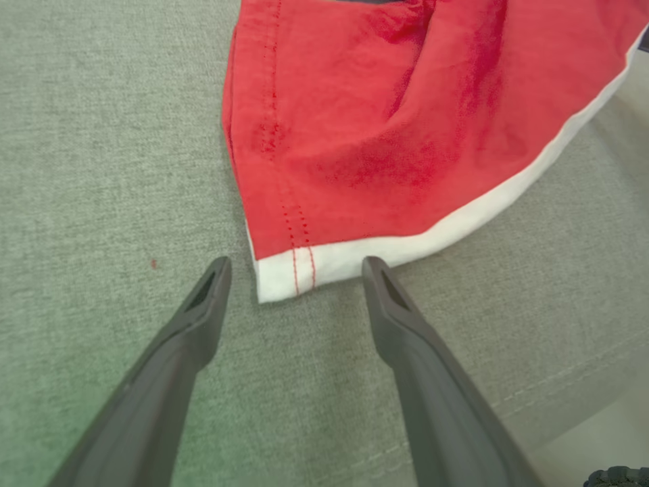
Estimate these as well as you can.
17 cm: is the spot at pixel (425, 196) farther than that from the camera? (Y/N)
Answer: N
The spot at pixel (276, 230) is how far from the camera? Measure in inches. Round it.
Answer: It's about 4 in away.
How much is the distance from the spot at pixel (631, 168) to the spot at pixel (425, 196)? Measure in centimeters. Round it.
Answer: I'd say 14 cm.
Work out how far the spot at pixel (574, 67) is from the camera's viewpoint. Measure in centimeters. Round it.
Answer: The spot at pixel (574, 67) sits about 14 cm away.
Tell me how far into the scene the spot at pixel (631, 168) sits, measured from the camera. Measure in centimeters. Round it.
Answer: The depth is 18 cm.
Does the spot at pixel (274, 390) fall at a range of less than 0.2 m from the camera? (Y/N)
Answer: Y
